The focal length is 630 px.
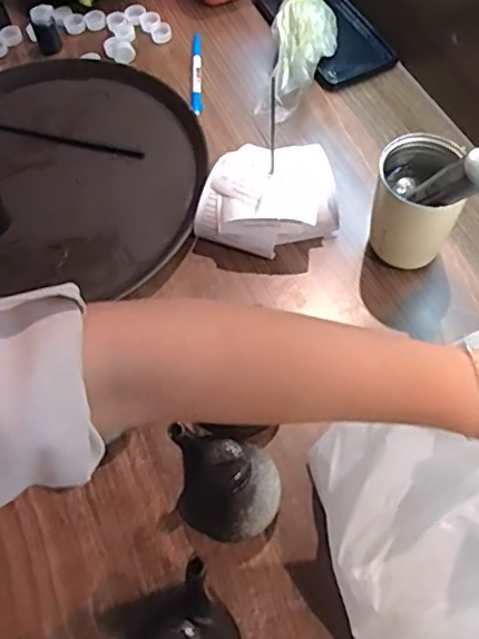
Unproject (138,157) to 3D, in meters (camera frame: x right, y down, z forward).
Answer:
(-0.108, -0.174, 0.655)

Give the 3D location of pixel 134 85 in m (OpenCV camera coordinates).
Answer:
(-0.122, -0.271, 0.693)

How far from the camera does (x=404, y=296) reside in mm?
603

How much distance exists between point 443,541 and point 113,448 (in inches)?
10.35

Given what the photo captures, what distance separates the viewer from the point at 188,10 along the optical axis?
76.7 cm

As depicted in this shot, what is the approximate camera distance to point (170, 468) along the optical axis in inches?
21.25

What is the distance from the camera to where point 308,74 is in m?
0.651

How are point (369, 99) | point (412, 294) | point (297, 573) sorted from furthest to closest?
1. point (369, 99)
2. point (412, 294)
3. point (297, 573)

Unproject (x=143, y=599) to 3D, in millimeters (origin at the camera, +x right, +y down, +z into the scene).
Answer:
(-68, 189, 500)

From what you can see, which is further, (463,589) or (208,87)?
(208,87)

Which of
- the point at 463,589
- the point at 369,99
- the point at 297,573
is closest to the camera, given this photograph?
the point at 463,589

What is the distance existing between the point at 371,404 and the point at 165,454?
24.0cm

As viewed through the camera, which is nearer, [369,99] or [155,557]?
[155,557]

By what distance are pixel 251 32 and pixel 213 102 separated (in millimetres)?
141

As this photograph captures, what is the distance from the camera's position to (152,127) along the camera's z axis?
2.205ft

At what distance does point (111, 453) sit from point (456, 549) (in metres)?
0.268

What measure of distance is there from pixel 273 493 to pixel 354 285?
21.0cm

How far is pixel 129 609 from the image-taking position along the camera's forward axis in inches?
19.64

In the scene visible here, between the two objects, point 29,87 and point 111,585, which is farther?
point 29,87

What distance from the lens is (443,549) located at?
15.81 inches

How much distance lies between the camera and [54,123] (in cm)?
68.4

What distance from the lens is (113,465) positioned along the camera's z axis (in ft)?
1.762

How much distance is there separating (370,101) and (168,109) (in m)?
0.232
